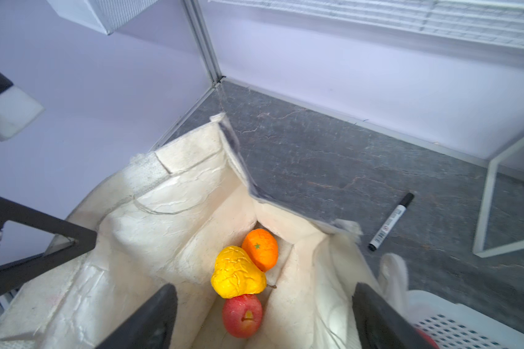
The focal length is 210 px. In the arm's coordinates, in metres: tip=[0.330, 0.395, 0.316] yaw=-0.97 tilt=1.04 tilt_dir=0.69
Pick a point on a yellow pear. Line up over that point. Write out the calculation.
Yellow pear: at (237, 274)
Going straight down, the gripper lands at: (289, 310)
Error right in the image: about -0.067 m
Error up in the image: about 0.041 m
Image right, in the arm's axes = (cos(yaw), sin(yaw)) = (cos(-0.97), sin(-0.97)) = (0.565, -0.825)
Image up, in the arm's axes = (-sin(yaw), cos(yaw)) = (0.825, 0.565)
Move = error right * image right + error up * image up = -0.067 * (0.565, -0.825) + 0.041 * (0.825, 0.565) = (-0.004, 0.078) m
New position = tip + move = (0.330, 0.395) + (-0.004, 0.078) = (0.326, 0.473) m
Distance to move = sqrt((-0.004)^2 + 0.078^2) = 0.078 m
Lined up already (within 0.02 m)? 0.078 >= 0.02, so no
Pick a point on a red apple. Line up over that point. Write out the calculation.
Red apple: at (243, 319)
Going straight down, the gripper lands at: (289, 310)
Error right in the image: about -0.067 m
Error up in the image: about -0.010 m
Image right, in the arm's axes = (cos(yaw), sin(yaw)) = (cos(-0.97), sin(-0.97)) = (0.565, -0.825)
Image up, in the arm's axes = (-sin(yaw), cos(yaw)) = (0.825, 0.565)
Move = error right * image right + error up * image up = -0.067 * (0.565, -0.825) + (-0.010) * (0.825, 0.565) = (-0.046, 0.050) m
New position = tip + move = (0.330, 0.395) + (-0.046, 0.050) = (0.284, 0.445) m
Distance to move = sqrt((-0.046)^2 + 0.050^2) = 0.068 m
Lined up already (within 0.02 m)? 0.068 >= 0.02, so no
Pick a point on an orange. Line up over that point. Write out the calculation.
Orange: at (261, 249)
Going straight down, the gripper lands at: (289, 310)
Error right in the image: about -0.038 m
Error up in the image: about 0.083 m
Image right, in the arm's axes = (cos(yaw), sin(yaw)) = (cos(-0.97), sin(-0.97)) = (0.565, -0.825)
Image up, in the arm's axes = (-sin(yaw), cos(yaw)) = (0.825, 0.565)
Move = error right * image right + error up * image up = -0.038 * (0.565, -0.825) + 0.083 * (0.825, 0.565) = (0.047, 0.078) m
New position = tip + move = (0.330, 0.395) + (0.047, 0.078) = (0.377, 0.473) m
Distance to move = sqrt(0.047^2 + 0.078^2) = 0.091 m
Lined up already (within 0.02 m)? 0.091 >= 0.02, so no
